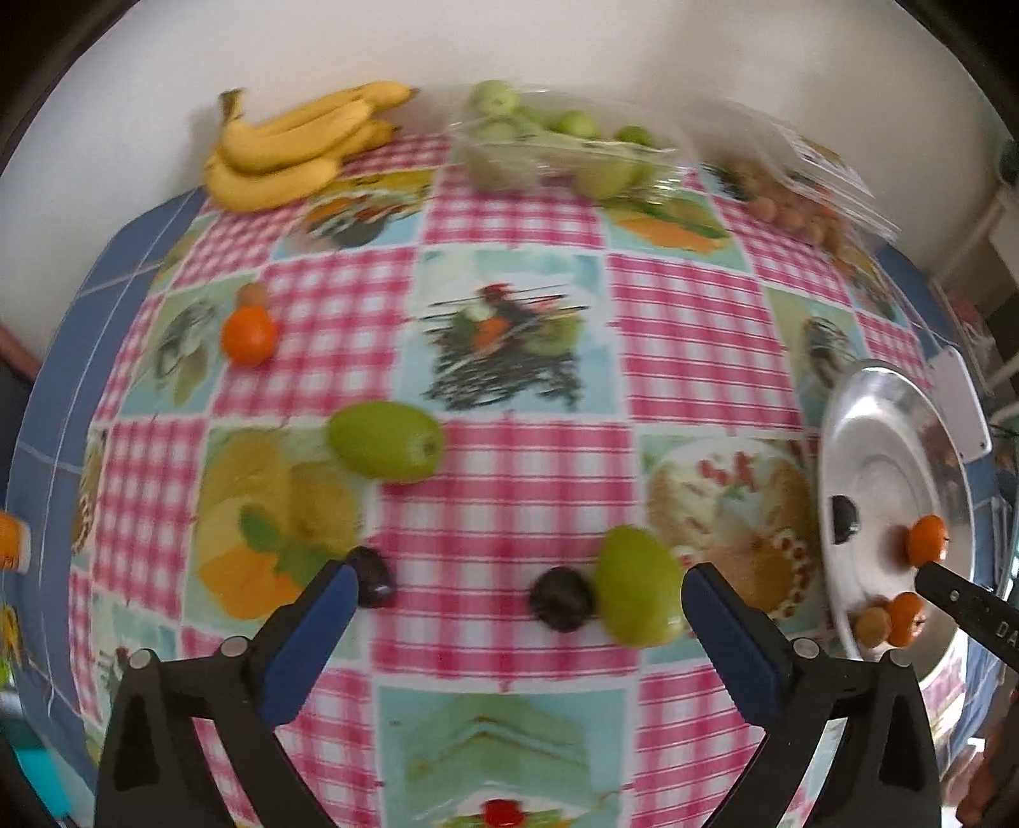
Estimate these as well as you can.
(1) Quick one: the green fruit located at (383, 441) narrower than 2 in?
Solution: yes
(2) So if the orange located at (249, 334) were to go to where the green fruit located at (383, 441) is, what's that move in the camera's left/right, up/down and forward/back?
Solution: 3.8 in to the right / 2.4 in down / 0.9 in back
